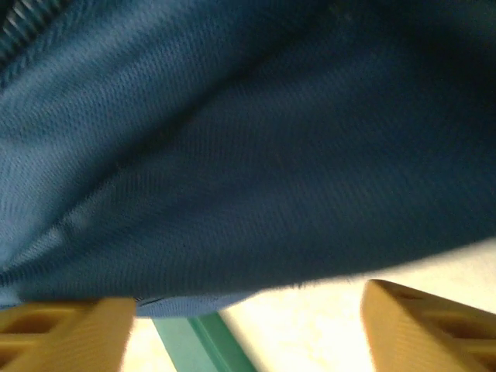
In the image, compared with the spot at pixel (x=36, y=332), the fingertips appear higher.
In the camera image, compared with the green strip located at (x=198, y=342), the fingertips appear higher.
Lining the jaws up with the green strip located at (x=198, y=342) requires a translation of 1.7 inches to the left and 6.4 inches down.
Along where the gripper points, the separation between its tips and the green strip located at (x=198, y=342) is 3.9 inches.
